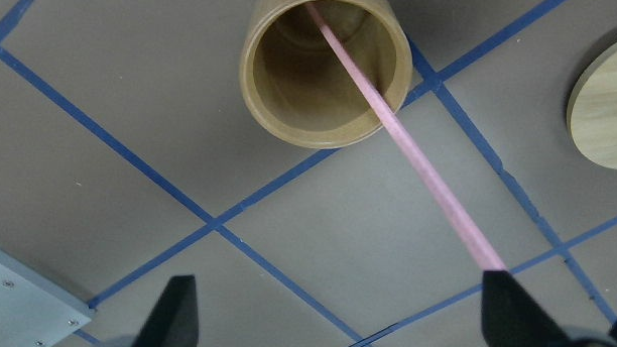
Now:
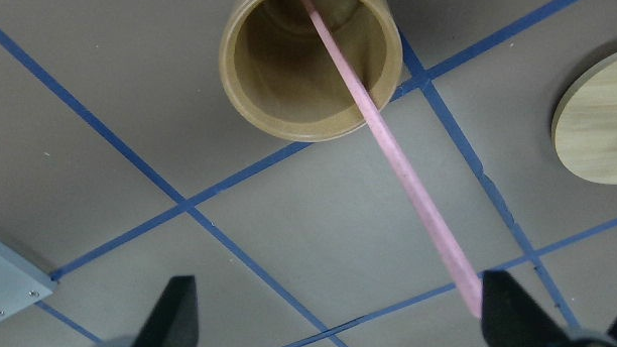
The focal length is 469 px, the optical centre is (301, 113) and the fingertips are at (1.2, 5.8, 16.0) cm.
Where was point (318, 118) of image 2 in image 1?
[336, 125]
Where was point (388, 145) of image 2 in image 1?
[406, 144]
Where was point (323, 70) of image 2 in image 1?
[337, 79]
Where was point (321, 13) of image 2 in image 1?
[330, 26]
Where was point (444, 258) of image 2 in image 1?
[468, 246]
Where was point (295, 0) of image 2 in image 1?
[306, 16]
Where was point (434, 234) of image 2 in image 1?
[457, 225]
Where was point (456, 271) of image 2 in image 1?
[481, 258]
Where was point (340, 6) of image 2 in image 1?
[348, 18]
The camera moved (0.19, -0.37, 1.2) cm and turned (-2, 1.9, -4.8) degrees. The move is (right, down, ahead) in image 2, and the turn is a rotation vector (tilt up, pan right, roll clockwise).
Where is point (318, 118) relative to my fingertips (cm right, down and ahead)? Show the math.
Same point in image 1: (336, 125)
Lens distortion: small
With the camera's turn undone = (336, 125) rotated by (2, -1.9, 4.8) degrees = (320, 111)
Parallax in y = 111 - 118 = -7 px, too small to triangulate
Depth ≈ 23.5 cm
Right of the camera = (x - centre x) × depth / focal length = (318 - 301) × 23.5 / 469 = 0.9 cm
Down from the camera = (y - centre y) × depth / focal length = (118 - 113) × 23.5 / 469 = 0.3 cm
Offset = (right, down, depth) - fingertips = (0.9, 0.3, 23.5) - (1.2, 5.8, 16.0) = (-0.3, -5.5, 7.5) cm
Between the fingers? no
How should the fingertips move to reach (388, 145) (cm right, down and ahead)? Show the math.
Same point in image 1: (406, 144)
Lens distortion: small
With the camera's turn undone = (406, 144) rotated by (2, -1.9, 4.8) degrees = (387, 135)
Parallax in y = 135 - 145 = -10 px
Pixels from centre = 135 - 113 = 22 px
Depth = (focal length × move down - pixels from centre × move ahead) / parallax = (469 × (-0.37) - 22 × 1.2) / (-10) = (-173.53 - 26.4) / (-10) = -199.93 / (-10) = 20.0 cm
Right of the camera = (x - centre x) × depth / focal length = (388 - 301) × 20.0 / 469 = 3.7 cm
Down from the camera = (y - centre y) × depth / focal length = (145 - 113) × 20.0 / 469 = 1.4 cm
Offset = (right, down, depth) - fingertips = (3.7, 1.4, 20.0) - (1.2, 5.8, 16.0) = (2.5, -4.4, 4.0) cm
Between the fingers? no
